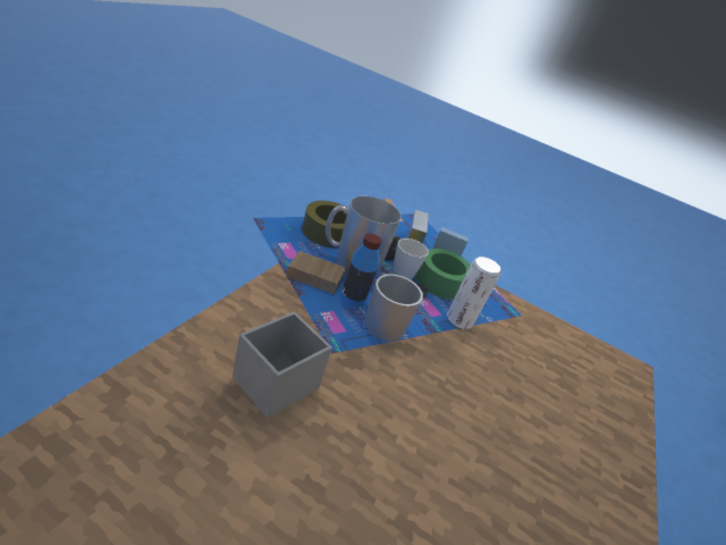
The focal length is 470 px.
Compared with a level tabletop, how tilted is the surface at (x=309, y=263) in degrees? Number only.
0
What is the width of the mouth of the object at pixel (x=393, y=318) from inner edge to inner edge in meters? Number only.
0.074
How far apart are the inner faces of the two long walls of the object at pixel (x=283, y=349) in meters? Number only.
0.073
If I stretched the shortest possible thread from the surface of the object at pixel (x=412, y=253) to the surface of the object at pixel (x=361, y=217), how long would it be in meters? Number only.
0.013
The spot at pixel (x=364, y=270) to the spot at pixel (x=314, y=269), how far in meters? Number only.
0.110
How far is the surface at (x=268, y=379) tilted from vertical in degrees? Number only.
0
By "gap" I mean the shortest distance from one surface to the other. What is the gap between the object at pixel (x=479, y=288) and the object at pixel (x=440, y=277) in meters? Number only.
0.037
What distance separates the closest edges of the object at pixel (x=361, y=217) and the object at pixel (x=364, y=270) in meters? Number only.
0.036
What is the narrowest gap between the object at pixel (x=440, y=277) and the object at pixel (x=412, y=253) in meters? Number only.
0.007
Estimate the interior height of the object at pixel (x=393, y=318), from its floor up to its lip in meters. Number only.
0.082
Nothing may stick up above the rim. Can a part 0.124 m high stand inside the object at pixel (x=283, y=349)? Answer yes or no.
no
